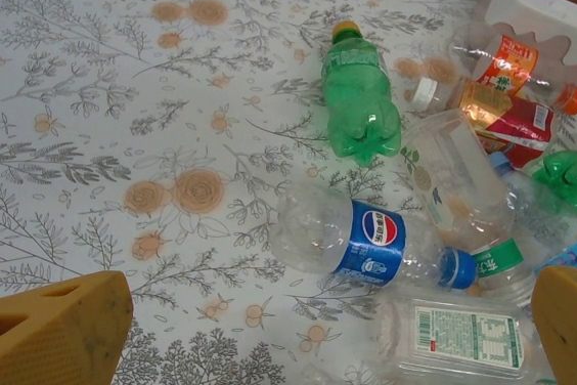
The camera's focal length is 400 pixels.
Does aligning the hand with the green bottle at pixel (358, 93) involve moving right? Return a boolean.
True
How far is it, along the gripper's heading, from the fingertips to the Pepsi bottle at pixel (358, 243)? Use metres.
Approximately 0.15 metres
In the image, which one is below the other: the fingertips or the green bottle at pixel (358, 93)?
The fingertips
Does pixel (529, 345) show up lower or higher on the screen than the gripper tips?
Lower
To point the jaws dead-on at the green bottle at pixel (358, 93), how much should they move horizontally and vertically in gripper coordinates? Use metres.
Right 0.03 metres, down 0.04 metres
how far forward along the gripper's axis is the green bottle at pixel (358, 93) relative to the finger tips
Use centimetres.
Approximately 25 centimetres
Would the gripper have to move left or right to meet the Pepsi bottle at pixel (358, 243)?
Right
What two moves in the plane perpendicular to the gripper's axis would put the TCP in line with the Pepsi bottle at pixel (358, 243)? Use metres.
Right 0.02 metres, down 0.11 metres
